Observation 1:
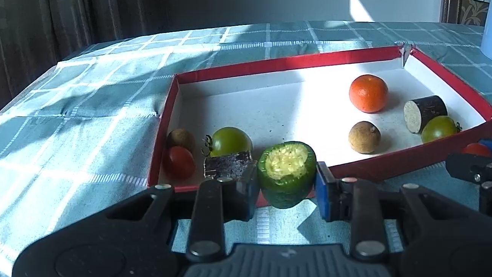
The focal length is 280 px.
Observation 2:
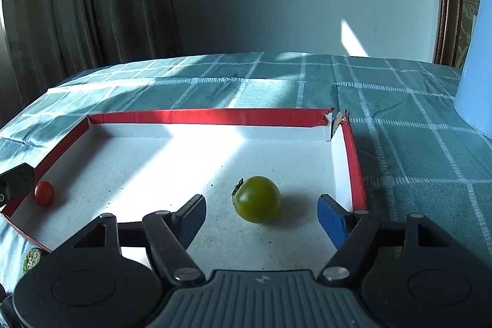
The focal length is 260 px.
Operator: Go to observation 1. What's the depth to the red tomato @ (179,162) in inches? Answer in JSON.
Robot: {"estimate_in": 8.3}
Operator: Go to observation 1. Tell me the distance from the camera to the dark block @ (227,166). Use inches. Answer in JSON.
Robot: {"estimate_in": 7.3}
